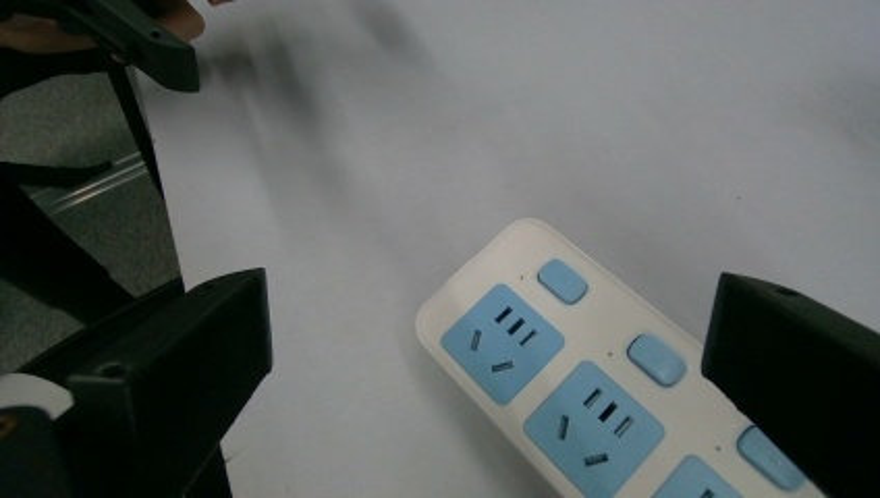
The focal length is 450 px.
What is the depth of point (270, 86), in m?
0.29
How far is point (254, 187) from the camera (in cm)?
25.7
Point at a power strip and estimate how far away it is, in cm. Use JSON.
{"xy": [567, 357], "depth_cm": 16.1}
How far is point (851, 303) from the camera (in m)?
0.18
